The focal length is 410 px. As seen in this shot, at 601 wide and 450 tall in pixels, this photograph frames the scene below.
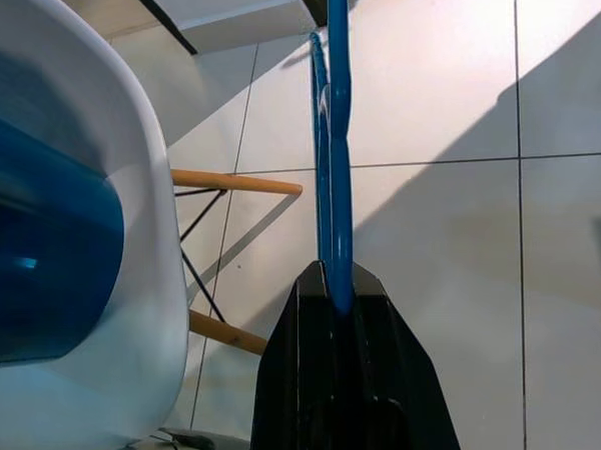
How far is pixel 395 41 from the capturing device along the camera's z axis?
2.762 ft

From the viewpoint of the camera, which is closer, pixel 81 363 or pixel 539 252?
pixel 81 363

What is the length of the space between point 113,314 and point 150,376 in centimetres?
8.1

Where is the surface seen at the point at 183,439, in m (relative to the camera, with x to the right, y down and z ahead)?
(-0.142, 0.260, 0.491)

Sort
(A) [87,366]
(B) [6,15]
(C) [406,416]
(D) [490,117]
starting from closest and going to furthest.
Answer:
(C) [406,416]
(B) [6,15]
(A) [87,366]
(D) [490,117]

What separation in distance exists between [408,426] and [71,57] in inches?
16.30

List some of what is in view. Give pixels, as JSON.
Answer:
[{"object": "blue wire", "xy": [337, 167]}]

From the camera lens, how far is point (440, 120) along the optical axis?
753mm

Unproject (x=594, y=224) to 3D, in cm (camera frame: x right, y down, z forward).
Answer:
(44.0, -0.1, 60.3)

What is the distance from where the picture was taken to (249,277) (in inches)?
32.25

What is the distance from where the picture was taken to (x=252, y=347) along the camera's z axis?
0.595 meters

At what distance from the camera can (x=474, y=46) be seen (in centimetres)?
76.9

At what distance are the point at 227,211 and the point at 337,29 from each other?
0.825 metres

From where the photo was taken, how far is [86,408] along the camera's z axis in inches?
14.93

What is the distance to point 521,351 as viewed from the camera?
594mm

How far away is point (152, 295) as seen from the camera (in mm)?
366

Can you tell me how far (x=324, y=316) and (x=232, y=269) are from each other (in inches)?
30.70

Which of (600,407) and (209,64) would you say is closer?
(600,407)
